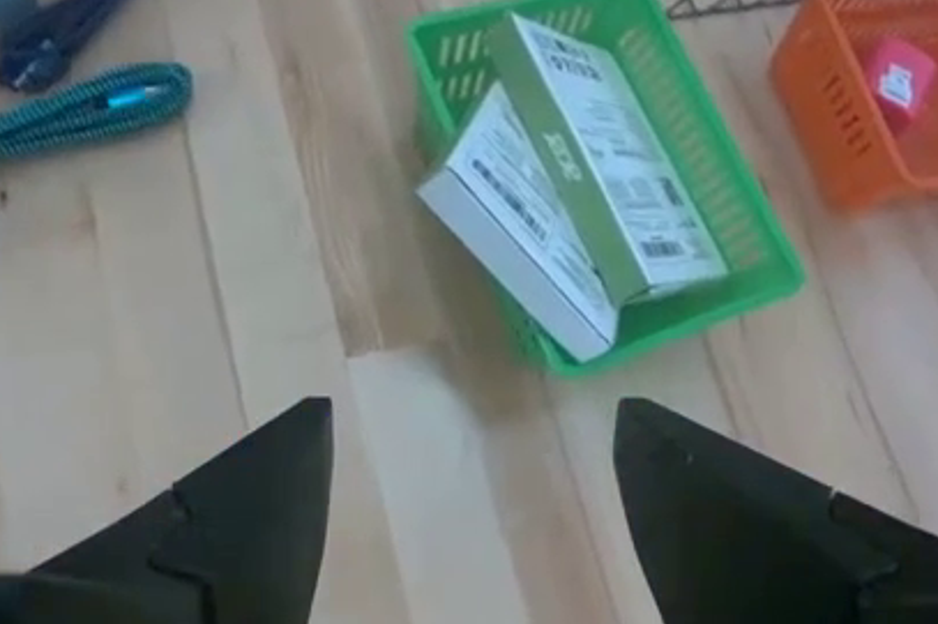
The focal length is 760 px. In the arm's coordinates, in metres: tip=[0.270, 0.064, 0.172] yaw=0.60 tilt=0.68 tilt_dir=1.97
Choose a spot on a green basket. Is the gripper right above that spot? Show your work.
Green basket: at (602, 169)
Spot straight below the gripper: (357, 489)
Error right in the image ≈ 0.080 m
Error up in the image ≈ 0.109 m
Image right, in the arm's axes = (cos(yaw), sin(yaw)) = (cos(0.60), sin(0.60)) = (0.825, 0.565)
Image up, in the arm's axes = (-sin(yaw), cos(yaw)) = (-0.565, 0.825)
Move = error right · image right + error up · image up = 0.080 · (0.825, 0.565) + 0.109 · (-0.565, 0.825) = (0.004, 0.135) m
Target = tip + move = (0.270, 0.064) + (0.004, 0.135) = (0.274, 0.199) m
Length of the move = √(0.004² + 0.135²) = 0.135 m
Lined up (within 0.02 m)? 0.135 ≥ 0.02, so no
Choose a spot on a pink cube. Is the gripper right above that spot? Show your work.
Pink cube: at (897, 79)
Spot straight below the gripper: (357, 489)
Error right in the image ≈ 0.250 m
Error up in the image ≈ 0.190 m
Image right, in the arm's axes = (cos(yaw), sin(yaw)) = (cos(0.60), sin(0.60)) = (0.825, 0.565)
Image up, in the arm's axes = (-sin(yaw), cos(yaw)) = (-0.565, 0.825)
Move = error right · image right + error up · image up = 0.250 · (0.825, 0.565) + 0.190 · (-0.565, 0.825) = (0.099, 0.298) m
Target = tip + move = (0.270, 0.064) + (0.099, 0.298) = (0.369, 0.362) m
Length of the move = √(0.099² + 0.298²) = 0.314 m
Lined up (within 0.02 m)? 0.314 ≥ 0.02, so no
